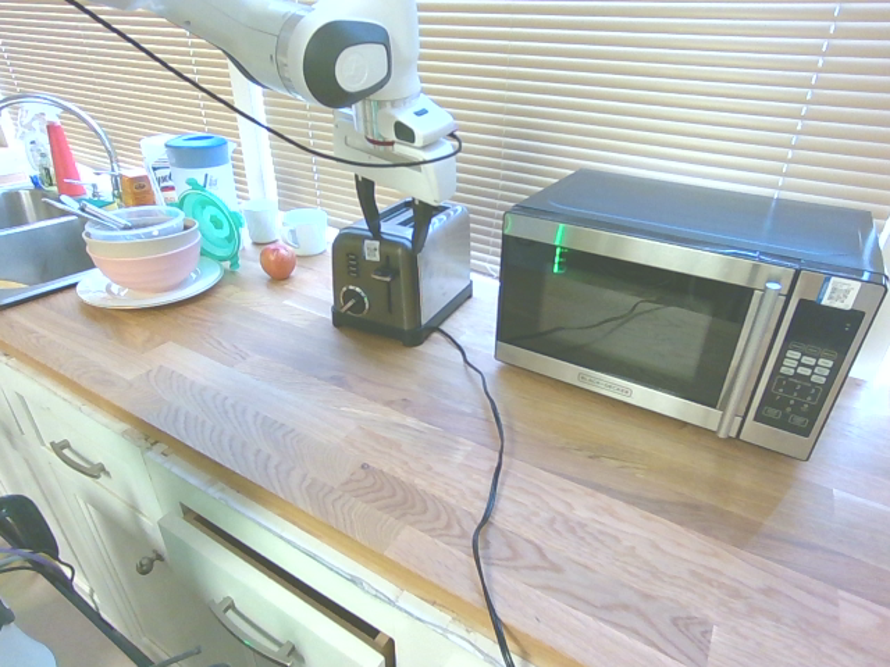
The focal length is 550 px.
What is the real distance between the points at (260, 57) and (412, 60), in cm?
16.5
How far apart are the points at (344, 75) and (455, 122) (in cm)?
15.7
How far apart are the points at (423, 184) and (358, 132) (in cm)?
11.8
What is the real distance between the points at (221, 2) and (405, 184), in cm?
27.5
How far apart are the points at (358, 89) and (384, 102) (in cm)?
6.9
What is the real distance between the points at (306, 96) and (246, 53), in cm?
9.0
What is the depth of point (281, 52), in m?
0.56
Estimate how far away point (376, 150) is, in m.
0.73
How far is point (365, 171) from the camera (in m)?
0.76
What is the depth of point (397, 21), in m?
0.59
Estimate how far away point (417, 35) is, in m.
0.62
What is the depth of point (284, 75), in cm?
57.5
